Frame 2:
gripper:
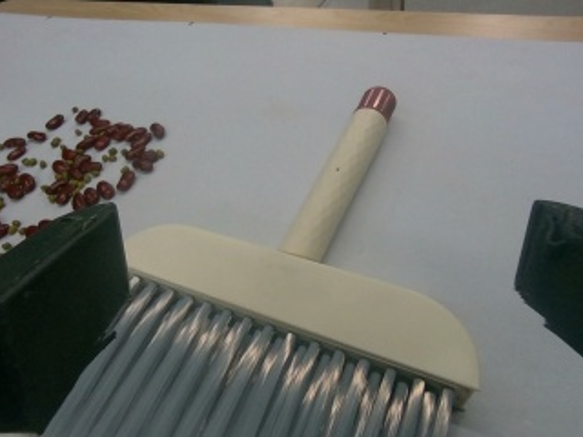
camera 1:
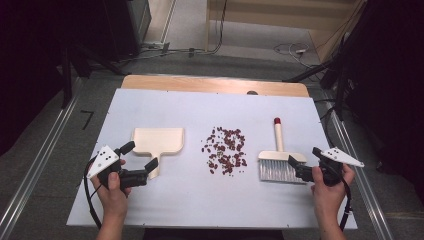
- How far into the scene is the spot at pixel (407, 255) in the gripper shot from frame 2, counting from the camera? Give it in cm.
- 18.9 cm
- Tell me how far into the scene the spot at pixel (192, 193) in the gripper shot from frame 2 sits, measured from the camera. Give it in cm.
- 23.4 cm
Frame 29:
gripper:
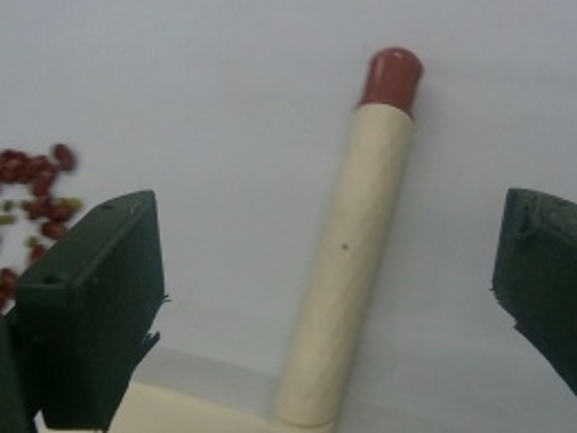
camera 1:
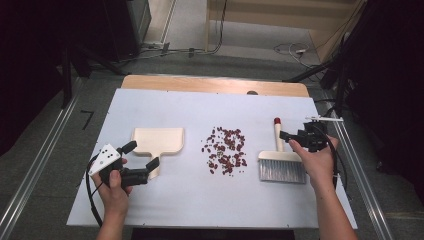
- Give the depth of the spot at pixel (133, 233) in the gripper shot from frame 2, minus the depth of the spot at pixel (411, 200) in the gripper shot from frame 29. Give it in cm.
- 3.4 cm
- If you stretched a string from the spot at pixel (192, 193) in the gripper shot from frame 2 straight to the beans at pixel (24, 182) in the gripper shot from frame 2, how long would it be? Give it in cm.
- 11.6 cm
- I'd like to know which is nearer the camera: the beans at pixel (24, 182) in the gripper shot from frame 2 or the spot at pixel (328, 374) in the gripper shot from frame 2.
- the spot at pixel (328, 374) in the gripper shot from frame 2
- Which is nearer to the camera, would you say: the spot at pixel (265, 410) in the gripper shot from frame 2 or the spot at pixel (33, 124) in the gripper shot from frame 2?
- the spot at pixel (265, 410) in the gripper shot from frame 2
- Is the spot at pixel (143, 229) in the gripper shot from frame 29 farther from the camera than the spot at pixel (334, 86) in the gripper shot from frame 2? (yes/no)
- no
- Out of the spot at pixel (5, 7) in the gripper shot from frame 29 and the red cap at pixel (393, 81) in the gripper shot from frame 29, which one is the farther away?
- the spot at pixel (5, 7) in the gripper shot from frame 29
